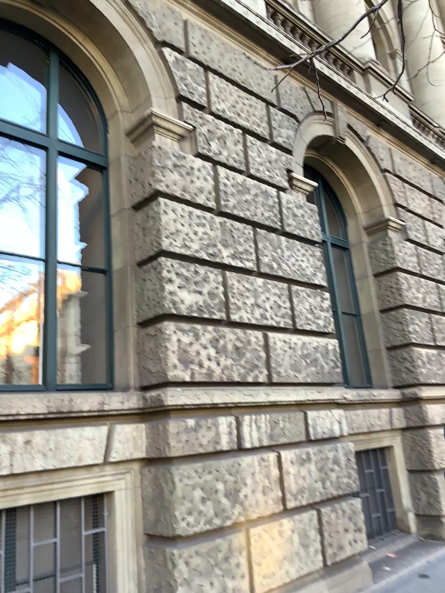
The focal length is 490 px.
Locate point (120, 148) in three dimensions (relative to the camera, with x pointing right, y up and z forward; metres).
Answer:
(-0.89, 1.25, 4.34)

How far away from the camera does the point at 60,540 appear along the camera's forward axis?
3.21m

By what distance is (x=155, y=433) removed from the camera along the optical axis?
11.6 feet

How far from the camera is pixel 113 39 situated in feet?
14.0

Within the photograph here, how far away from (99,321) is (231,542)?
7.41 ft

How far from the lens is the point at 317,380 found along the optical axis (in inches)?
187

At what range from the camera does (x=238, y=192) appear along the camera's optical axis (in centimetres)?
464

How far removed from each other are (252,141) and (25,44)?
2211 mm

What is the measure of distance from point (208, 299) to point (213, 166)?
4.20 ft

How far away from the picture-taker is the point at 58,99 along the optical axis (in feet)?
14.0

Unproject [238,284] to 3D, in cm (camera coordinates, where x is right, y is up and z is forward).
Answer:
(15, 5, 431)

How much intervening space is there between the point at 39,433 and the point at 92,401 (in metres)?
0.40

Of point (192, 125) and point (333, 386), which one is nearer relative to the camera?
point (192, 125)

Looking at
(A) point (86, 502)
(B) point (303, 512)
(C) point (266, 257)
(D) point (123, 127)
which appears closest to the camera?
(A) point (86, 502)

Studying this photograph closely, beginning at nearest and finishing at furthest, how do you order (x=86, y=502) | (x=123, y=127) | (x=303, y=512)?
(x=86, y=502), (x=303, y=512), (x=123, y=127)

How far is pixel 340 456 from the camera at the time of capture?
4.70 m

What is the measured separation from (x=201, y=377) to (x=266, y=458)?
2.97ft

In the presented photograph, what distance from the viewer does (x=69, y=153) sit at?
13.7 feet

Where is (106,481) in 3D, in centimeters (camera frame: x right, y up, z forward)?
(-79, -131, 337)

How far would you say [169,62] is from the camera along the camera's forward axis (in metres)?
4.45

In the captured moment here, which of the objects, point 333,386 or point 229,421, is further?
point 333,386

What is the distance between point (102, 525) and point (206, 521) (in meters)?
0.72

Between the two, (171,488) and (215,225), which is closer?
(171,488)
